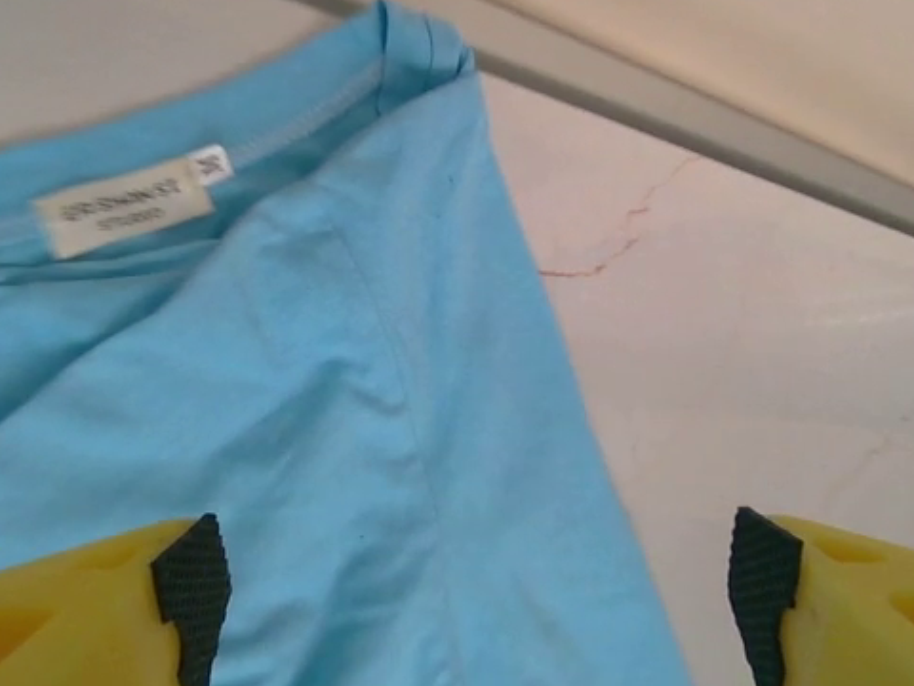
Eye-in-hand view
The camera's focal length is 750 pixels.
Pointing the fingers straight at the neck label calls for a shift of 0.093 m left and 0.001 m up.
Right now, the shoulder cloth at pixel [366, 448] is 0.138 m from the gripper tips.
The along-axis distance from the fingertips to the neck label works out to 0.117 m.
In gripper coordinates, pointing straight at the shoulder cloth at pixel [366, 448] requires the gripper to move down.
